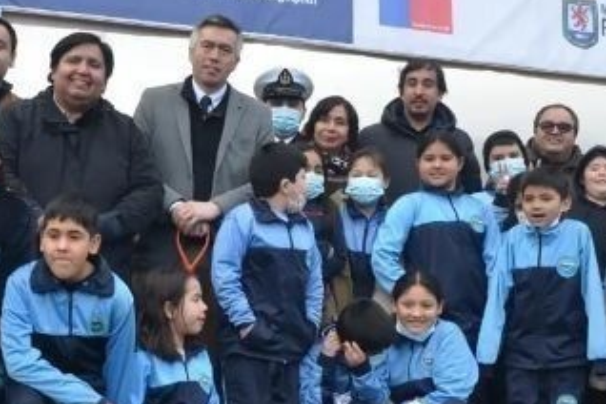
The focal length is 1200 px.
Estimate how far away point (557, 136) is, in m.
6.05
